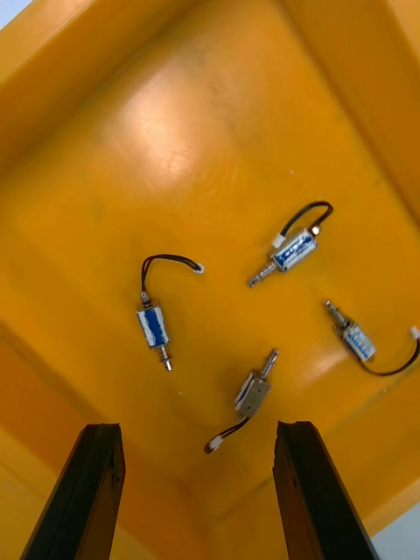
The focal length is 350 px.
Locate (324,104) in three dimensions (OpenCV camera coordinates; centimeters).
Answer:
(8.1, -11.0, 22.4)

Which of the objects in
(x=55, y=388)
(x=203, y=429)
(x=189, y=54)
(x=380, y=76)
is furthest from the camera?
(x=203, y=429)

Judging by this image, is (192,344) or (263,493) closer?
(192,344)

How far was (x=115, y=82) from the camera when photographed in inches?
8.21

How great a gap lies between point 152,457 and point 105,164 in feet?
0.714

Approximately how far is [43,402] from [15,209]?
0.407ft

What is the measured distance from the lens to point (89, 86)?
20.2 centimetres

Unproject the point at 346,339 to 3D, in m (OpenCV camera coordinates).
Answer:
(0.103, 0.049, 0.243)

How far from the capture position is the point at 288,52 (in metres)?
0.215

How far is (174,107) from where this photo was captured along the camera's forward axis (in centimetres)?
21.5

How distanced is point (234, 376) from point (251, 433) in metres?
0.052

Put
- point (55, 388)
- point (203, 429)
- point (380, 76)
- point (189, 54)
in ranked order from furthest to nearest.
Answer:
point (203, 429)
point (55, 388)
point (189, 54)
point (380, 76)

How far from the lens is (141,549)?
20.2cm

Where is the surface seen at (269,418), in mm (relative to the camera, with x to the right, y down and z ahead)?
(53, 115, 267)

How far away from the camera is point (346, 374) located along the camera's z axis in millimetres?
266

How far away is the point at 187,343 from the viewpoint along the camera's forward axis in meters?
0.247

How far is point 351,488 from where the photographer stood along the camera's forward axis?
0.769 feet

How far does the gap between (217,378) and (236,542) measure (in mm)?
127

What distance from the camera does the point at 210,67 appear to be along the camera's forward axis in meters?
0.212

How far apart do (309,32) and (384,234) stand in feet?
0.466

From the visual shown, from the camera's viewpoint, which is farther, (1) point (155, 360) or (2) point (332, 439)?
(2) point (332, 439)

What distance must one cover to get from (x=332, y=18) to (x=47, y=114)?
6.60 inches

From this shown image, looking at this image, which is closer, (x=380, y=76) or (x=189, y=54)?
(x=380, y=76)
